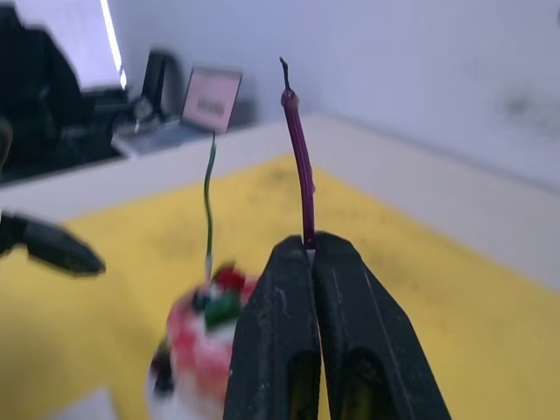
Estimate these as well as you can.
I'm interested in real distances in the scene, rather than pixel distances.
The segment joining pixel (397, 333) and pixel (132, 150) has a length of 1224 mm.
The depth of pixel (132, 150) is 1149 mm.
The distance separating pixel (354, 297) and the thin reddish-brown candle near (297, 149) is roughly 44 mm.
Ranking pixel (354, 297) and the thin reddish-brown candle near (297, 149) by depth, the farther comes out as the thin reddish-brown candle near (297, 149).
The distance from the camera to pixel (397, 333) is 63 mm.
